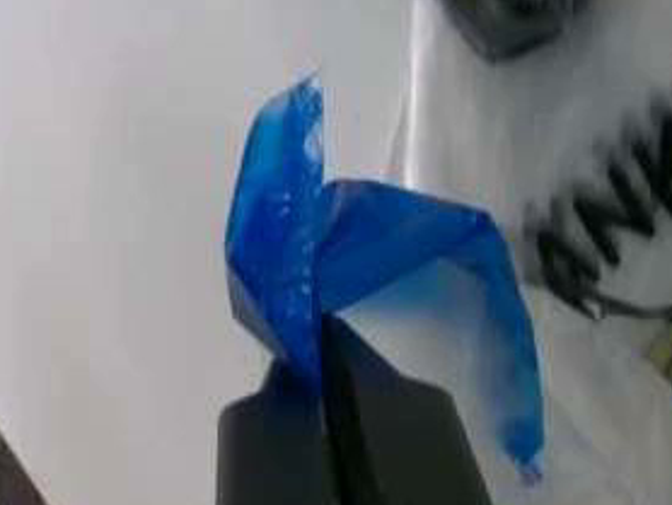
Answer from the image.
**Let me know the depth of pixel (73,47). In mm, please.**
roughly 584 mm

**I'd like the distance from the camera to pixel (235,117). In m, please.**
roughly 0.520 m

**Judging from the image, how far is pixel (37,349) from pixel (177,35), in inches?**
roughly 15.1 in

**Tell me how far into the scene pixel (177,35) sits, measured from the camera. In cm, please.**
roughly 52.3 cm

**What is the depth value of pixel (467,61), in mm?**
roughly 379 mm

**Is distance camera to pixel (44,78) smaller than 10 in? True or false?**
false

